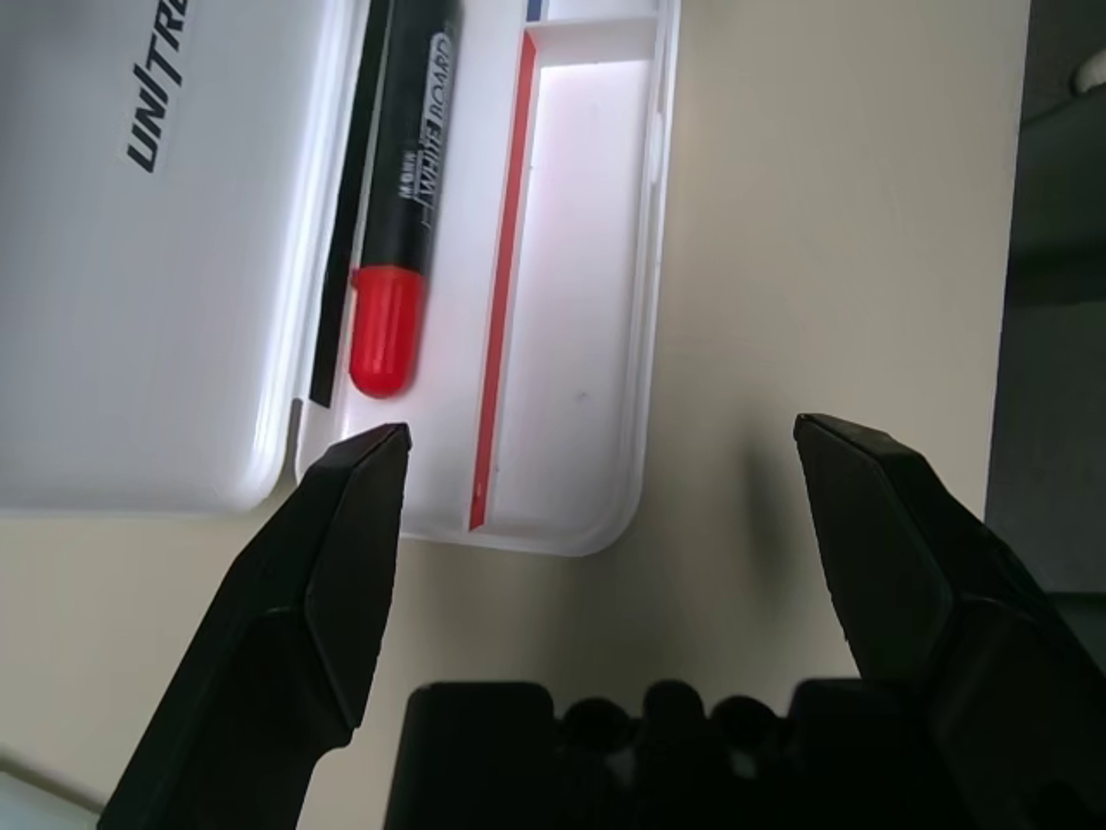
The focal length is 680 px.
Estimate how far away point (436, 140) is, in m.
0.18
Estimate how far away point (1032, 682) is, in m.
0.07
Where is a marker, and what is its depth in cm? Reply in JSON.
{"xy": [389, 280], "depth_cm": 17.2}
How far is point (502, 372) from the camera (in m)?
0.17
